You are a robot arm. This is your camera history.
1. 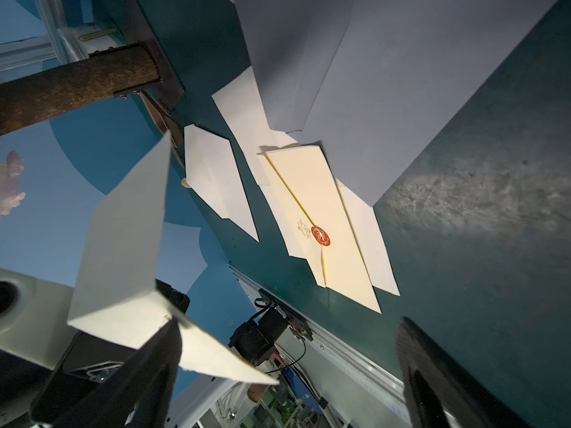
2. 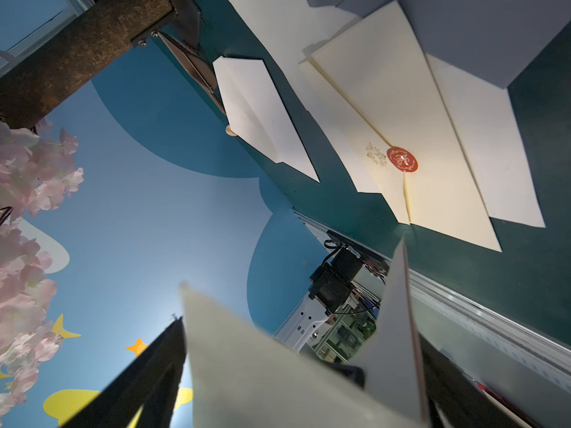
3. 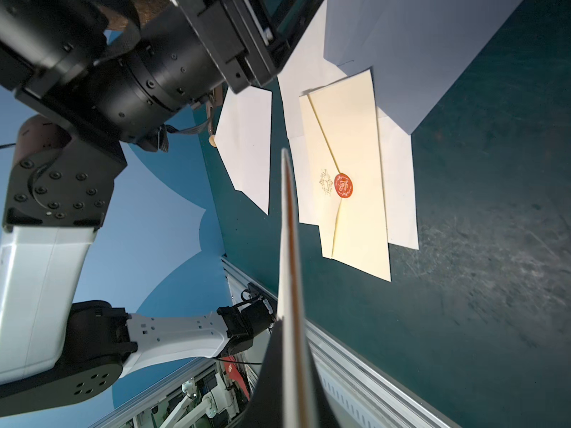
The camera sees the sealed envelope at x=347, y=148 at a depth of 27.9 cm.
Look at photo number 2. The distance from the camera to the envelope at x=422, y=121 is 17.5 cm.
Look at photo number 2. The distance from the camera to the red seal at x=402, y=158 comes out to 22.0 cm.
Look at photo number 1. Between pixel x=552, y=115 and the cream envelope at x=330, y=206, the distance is 17.1 cm.
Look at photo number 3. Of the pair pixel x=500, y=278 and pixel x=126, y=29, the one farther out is pixel x=500, y=278.
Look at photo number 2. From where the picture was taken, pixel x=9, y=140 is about 24.5 cm away.
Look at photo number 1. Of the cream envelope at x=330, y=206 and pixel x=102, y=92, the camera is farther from pixel x=102, y=92.
